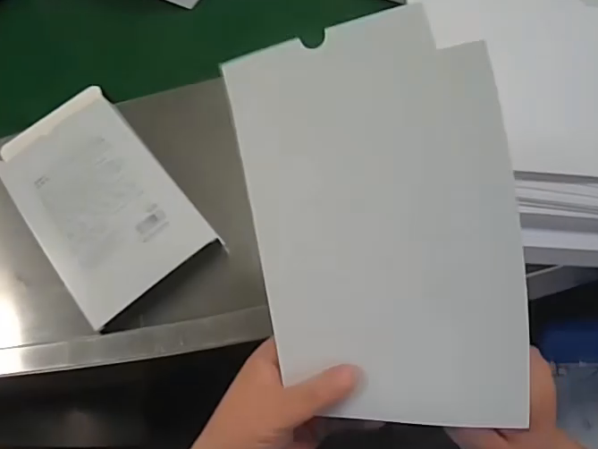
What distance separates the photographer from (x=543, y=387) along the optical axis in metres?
0.274

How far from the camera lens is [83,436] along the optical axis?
1.556 meters

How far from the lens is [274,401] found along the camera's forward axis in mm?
291

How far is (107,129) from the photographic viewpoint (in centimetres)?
45.2

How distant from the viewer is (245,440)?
11.39 inches

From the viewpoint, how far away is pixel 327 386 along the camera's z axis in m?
0.276

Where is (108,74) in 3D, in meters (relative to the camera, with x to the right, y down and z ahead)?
(-0.193, -0.155, 0.523)

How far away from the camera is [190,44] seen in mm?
531

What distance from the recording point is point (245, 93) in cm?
27.7

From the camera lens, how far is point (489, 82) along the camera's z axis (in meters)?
0.219
